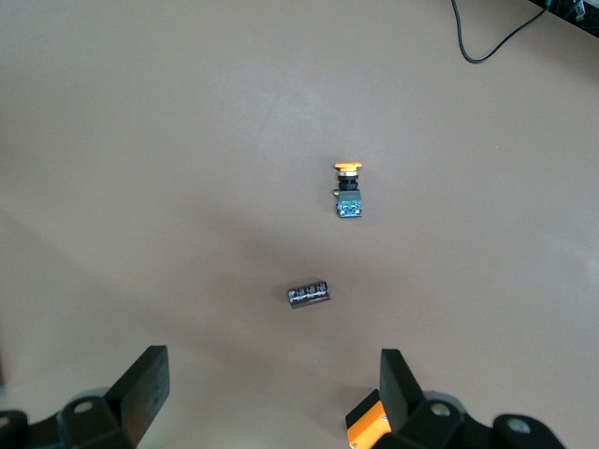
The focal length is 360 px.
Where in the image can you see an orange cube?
(369, 426)

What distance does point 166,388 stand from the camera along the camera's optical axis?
15.1 cm

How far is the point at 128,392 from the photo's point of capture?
0.12 m

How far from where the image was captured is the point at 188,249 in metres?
0.57

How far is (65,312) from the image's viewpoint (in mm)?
587

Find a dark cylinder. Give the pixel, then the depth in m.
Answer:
(309, 294), 0.555 m

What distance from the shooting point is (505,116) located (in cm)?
53.4

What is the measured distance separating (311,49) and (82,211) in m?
0.43

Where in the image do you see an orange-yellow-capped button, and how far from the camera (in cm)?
[348,193], 52.5 cm

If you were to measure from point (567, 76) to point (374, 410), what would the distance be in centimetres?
57.7

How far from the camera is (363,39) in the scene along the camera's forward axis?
0.52 m

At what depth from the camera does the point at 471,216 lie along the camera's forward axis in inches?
21.95

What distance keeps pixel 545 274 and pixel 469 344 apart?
16.4cm

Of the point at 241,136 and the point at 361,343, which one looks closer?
the point at 241,136

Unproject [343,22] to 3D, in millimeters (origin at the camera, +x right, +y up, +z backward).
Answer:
(59, 292, -516)

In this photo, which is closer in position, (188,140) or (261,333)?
(188,140)

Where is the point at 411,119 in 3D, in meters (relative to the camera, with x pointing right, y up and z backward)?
(0.162, 0.159, -0.536)

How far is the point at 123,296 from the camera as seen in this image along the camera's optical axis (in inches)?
22.92

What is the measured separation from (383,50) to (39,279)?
2.107ft
